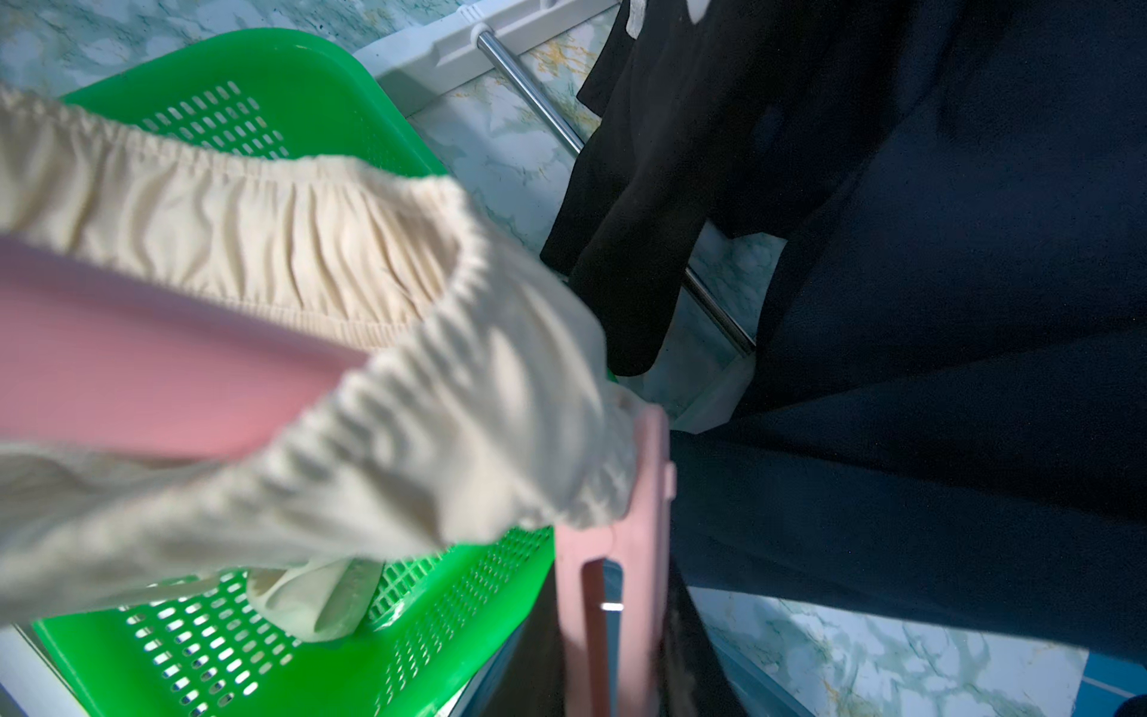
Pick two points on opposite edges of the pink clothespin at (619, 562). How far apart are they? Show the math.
True size ≈ 2.0 cm
Endpoints: (556, 557), (667, 566)
Size in pixels = √((667 − 556)² + (566 − 557)²) = 111 px
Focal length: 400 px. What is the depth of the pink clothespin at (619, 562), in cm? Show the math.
Depth = focal length × true size / size in pixels = 400 × 2.0 / 111 = 7.2 cm
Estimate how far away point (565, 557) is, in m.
0.072
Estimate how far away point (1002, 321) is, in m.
0.142
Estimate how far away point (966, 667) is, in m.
0.348
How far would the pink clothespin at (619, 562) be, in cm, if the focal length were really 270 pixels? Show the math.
Depth = focal length × true size / size in pixels = 270 × 2.0 / 111 = 4.9 cm
